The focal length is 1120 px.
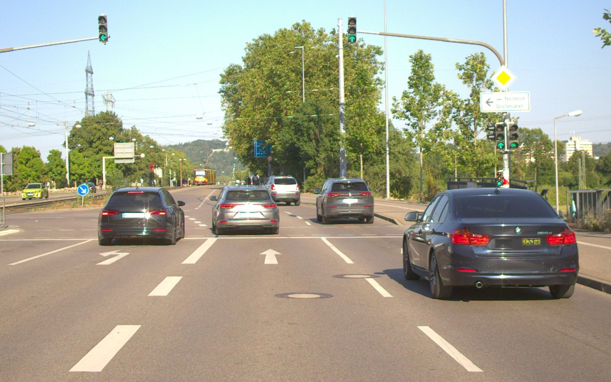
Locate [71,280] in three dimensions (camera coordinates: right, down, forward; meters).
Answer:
(-3.60, 1.37, 17.18)

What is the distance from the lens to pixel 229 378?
346 inches

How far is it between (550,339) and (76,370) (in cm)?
463

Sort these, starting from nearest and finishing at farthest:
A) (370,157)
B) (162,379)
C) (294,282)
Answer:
1. (162,379)
2. (294,282)
3. (370,157)

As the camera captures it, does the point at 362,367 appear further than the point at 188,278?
No

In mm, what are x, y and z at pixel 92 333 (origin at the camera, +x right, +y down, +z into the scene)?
(-2152, 1431, 11294)

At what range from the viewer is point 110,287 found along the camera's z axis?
1628 centimetres

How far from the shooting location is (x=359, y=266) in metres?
20.5

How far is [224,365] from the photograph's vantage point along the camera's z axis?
9.29 metres

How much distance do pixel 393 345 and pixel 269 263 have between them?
10618 mm

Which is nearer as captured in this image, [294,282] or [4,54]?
[294,282]

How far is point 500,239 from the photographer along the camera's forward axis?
13073mm

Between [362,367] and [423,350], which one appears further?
[423,350]

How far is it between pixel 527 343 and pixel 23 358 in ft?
15.3

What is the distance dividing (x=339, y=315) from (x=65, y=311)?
3254 mm

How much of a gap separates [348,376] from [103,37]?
27237 millimetres

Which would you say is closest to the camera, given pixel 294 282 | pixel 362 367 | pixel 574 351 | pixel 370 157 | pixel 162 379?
pixel 162 379

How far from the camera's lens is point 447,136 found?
62.7 meters

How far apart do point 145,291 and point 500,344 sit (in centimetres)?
650

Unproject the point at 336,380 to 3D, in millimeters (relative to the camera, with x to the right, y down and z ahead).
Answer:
(237, 1460, 8684)

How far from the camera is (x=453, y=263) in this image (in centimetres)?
1361

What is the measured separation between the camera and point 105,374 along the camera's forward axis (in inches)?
349

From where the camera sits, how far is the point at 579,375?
8915mm
